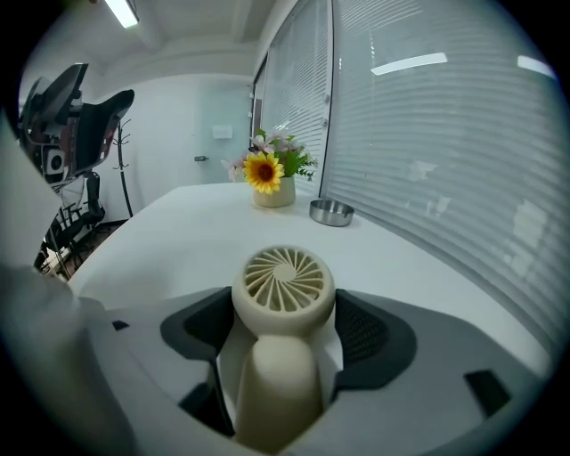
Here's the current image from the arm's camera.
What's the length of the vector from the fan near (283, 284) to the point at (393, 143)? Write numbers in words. three hundred seventy millimetres
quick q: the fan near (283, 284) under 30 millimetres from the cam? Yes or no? no
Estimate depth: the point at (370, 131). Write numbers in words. two hundred seventy-seven millimetres
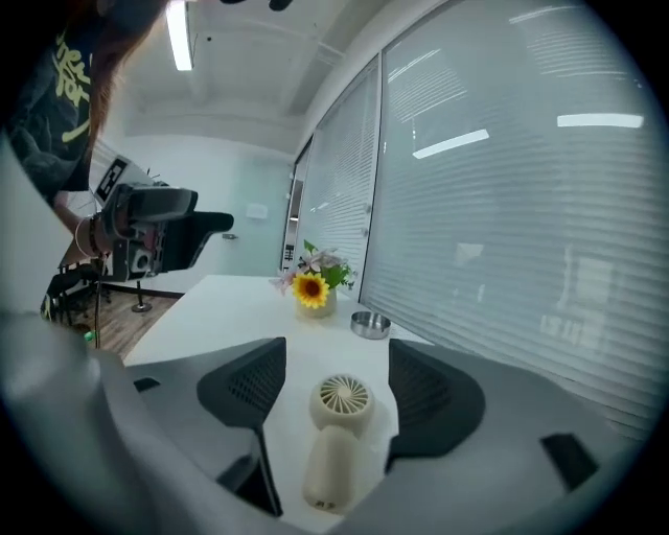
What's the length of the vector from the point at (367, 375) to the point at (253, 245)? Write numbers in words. two thousand two hundred ninety-five millimetres
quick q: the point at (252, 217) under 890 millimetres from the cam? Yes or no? no
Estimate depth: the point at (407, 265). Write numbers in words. four hundred forty-two millimetres
